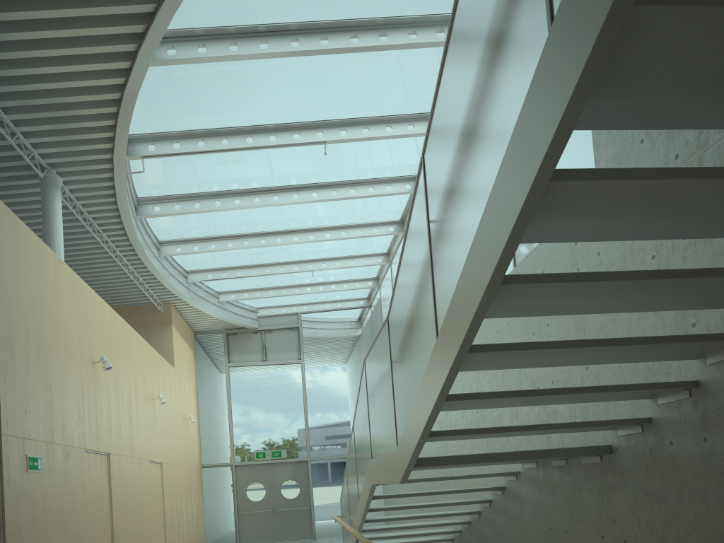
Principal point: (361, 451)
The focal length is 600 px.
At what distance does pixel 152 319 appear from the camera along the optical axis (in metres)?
12.8

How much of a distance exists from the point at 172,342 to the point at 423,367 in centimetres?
1053

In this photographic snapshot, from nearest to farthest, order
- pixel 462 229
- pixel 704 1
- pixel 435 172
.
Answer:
pixel 704 1, pixel 462 229, pixel 435 172

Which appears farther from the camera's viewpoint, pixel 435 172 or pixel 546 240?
pixel 435 172

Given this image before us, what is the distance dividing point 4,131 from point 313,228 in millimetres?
5688

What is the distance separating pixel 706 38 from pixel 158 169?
8.16m

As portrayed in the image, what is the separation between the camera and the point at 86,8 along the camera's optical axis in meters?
4.71

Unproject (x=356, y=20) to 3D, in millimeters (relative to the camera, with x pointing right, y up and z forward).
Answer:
(-52, 4253, 5934)

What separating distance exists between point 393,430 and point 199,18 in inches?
173

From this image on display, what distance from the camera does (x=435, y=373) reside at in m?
3.05

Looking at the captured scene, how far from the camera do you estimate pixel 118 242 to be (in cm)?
931

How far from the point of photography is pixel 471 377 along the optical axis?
25.0 feet

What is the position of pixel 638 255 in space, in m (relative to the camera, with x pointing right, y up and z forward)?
(1.80, 1.27, 3.91)

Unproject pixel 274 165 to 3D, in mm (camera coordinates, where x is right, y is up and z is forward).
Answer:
(-1241, 4068, 8538)

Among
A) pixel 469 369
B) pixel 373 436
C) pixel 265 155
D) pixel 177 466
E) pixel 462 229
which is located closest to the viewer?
pixel 462 229

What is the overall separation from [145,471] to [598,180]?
8965 mm

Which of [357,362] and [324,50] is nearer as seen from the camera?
[324,50]

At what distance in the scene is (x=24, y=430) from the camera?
5.41 m

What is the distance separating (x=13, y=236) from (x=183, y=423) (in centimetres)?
807

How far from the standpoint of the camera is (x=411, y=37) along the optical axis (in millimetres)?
6295

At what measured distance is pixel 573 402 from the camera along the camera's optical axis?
3.77m

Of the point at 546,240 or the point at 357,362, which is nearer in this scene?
the point at 546,240

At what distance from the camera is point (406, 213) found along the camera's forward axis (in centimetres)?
1088
